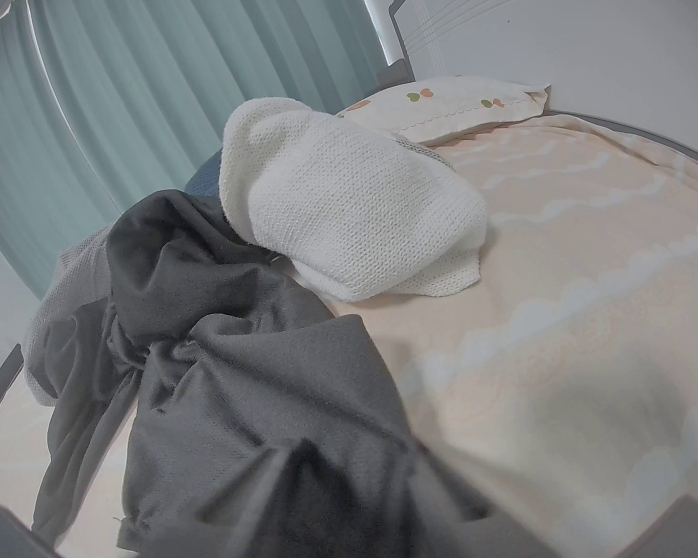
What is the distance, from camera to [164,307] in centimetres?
12.0

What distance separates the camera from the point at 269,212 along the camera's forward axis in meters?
0.129

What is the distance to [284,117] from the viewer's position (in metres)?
0.114

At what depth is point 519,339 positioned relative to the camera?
8.7cm

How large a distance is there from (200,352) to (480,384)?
14.5 cm

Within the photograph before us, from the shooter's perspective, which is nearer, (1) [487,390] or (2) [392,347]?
(1) [487,390]

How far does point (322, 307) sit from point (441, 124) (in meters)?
0.390

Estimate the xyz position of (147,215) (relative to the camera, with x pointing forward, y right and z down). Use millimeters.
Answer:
(124, -122, -43)

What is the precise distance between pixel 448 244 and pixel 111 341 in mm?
238

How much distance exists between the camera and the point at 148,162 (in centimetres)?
108.3

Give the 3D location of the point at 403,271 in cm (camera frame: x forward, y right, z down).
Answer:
(11.3, 2.5, -0.4)

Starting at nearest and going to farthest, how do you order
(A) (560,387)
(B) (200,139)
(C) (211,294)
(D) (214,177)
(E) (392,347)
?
1. (A) (560,387)
2. (E) (392,347)
3. (C) (211,294)
4. (D) (214,177)
5. (B) (200,139)

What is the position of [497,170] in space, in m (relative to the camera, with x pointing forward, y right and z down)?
(0.232, 0.156, -0.117)

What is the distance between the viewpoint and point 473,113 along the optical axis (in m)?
0.357

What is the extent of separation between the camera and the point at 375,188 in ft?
0.368

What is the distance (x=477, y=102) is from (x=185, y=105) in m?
1.342

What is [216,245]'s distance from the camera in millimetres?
141

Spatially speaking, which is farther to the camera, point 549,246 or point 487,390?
point 549,246

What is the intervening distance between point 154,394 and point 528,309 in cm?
20.5

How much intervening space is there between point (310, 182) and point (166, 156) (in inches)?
59.61

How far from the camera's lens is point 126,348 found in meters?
0.135

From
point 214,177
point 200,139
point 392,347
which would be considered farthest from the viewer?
point 200,139

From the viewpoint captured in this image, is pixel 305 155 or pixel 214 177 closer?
pixel 305 155
